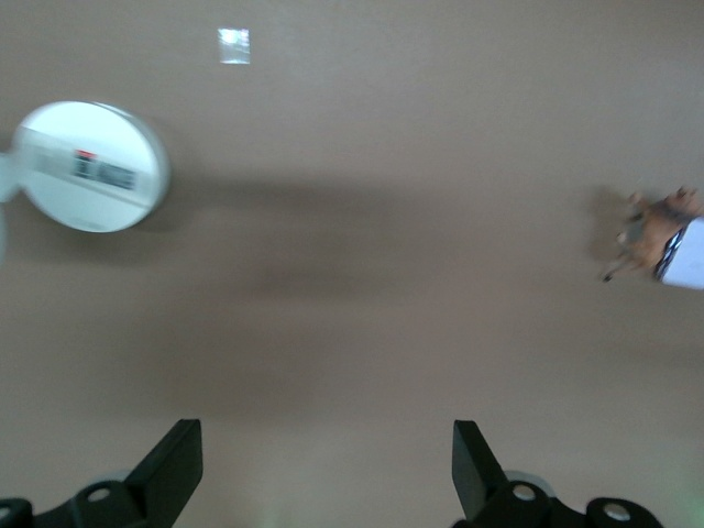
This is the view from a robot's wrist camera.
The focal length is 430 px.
- the spot at [671, 99] distance from viewpoint: 469 mm
- depth of the spot at [103, 310]: 468 mm
- spatial distance the spot at [45, 351] to the spot at [118, 447]: 151 mm
- estimated depth of the spot at [45, 351]: 475 mm
- depth reading for the spot at [470, 215]: 485 mm
- depth to the spot at [122, 454]: 536 mm
- estimated depth of the spot at [486, 321]: 538 mm
- the spot at [118, 447] depth (from camera): 531 mm
